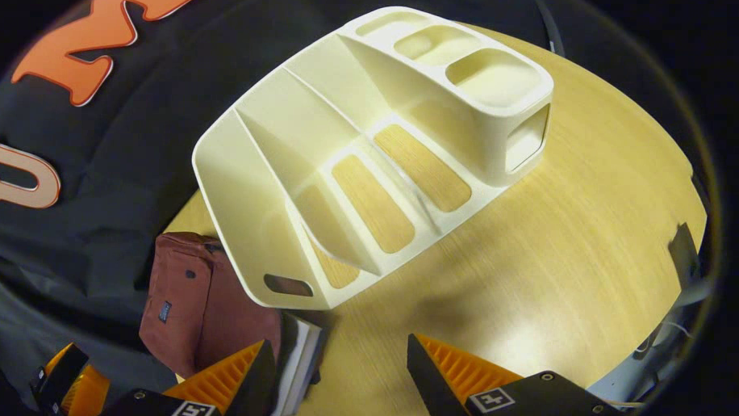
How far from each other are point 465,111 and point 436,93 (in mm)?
35

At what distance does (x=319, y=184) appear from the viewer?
0.385 meters

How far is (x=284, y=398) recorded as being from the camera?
0.652 ft

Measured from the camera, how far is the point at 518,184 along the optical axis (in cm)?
27.2

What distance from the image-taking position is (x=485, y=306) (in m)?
0.231

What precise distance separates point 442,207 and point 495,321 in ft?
0.510

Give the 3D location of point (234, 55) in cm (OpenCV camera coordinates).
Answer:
(-22.3, -32.7, 34.4)

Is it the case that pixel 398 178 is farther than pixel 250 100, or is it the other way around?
pixel 398 178

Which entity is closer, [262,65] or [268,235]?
[268,235]

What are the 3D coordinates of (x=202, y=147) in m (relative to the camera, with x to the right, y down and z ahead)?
(-0.198, -0.091, 0.260)

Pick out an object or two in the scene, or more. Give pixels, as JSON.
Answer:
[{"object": "light wooden table", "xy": [577, 262]}]

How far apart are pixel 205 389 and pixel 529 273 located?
0.944 ft

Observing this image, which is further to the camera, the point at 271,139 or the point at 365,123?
the point at 365,123

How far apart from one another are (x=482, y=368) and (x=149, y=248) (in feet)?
2.729

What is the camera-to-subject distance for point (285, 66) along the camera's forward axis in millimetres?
248

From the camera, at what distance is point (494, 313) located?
224 millimetres

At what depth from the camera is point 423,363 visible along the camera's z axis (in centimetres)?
10.8

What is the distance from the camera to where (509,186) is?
274mm
